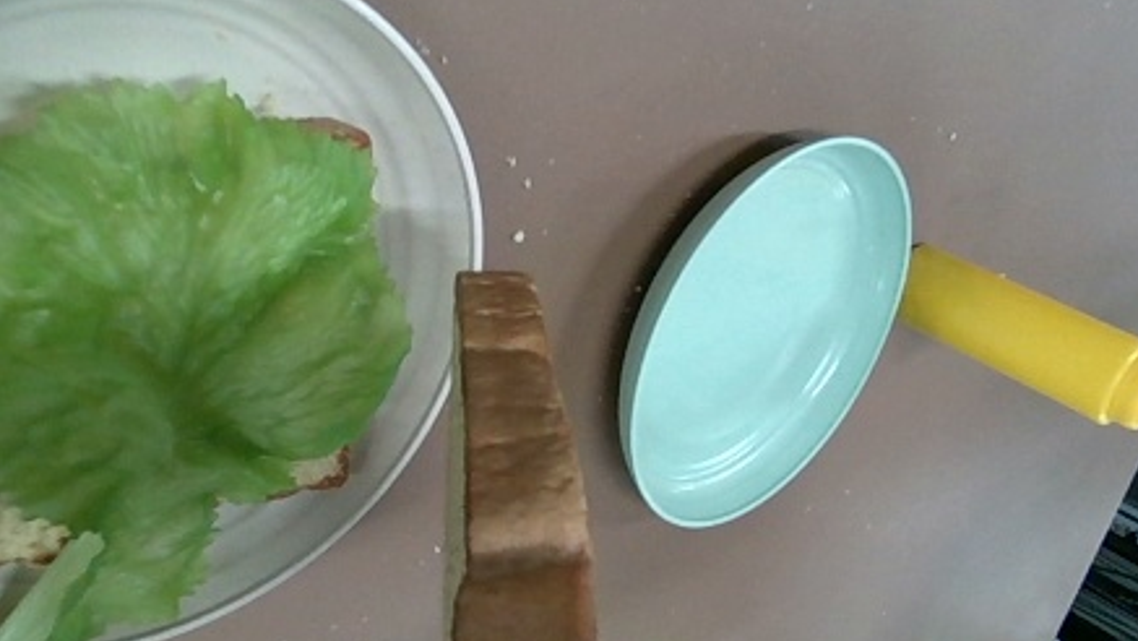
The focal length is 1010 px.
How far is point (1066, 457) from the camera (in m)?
1.060
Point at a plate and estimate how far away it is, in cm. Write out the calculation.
Position in the image: (766, 316)
Edge pixels: (656, 510), (867, 141)
Size in the image = √((867 − 656)² + (510 − 141)²) = 425 px
Real size ≈ 19.6 cm
Depth = focal length × real size ÷ size in the image = 1010 × 19.6 ÷ 425 = 46.6 cm
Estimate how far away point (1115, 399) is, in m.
0.508
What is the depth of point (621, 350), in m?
0.442
